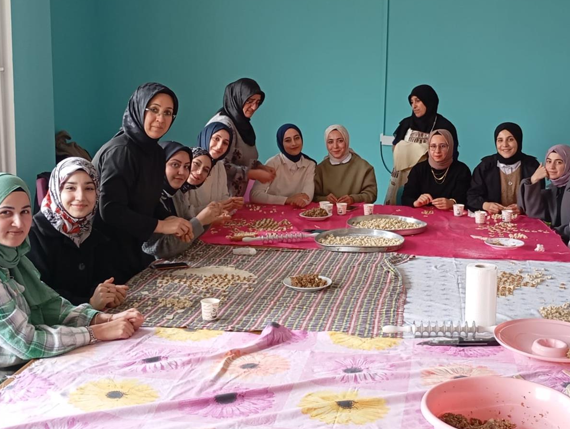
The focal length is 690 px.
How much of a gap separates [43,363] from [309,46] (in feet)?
16.9

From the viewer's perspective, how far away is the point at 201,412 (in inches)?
61.8

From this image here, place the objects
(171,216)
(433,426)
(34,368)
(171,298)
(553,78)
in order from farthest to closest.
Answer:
(553,78), (171,216), (171,298), (34,368), (433,426)

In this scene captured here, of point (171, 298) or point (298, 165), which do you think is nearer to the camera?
point (171, 298)

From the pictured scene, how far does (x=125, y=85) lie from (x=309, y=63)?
1.80 metres

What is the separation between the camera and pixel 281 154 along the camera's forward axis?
4.64 m

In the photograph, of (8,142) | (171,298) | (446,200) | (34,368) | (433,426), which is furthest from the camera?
(8,142)

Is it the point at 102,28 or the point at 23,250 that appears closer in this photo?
the point at 23,250

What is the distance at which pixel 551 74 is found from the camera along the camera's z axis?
6.13m

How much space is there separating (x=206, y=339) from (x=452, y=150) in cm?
306

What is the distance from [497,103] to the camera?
626 centimetres

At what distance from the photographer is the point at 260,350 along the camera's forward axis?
1.90 m

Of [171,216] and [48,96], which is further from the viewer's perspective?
[48,96]

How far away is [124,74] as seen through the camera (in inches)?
267

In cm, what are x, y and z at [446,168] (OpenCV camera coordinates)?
(109, -31, 455)

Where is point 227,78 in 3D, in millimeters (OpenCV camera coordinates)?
(-547, -1311, 6645)

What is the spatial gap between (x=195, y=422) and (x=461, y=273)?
56.0 inches

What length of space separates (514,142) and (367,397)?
10.7ft

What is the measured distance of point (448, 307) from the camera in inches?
88.8

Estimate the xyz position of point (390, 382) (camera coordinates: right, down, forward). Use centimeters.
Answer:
(26, 40, 167)

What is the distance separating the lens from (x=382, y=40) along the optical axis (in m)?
6.37

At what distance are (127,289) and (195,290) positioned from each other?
0.22m

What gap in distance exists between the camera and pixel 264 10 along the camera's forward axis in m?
6.50
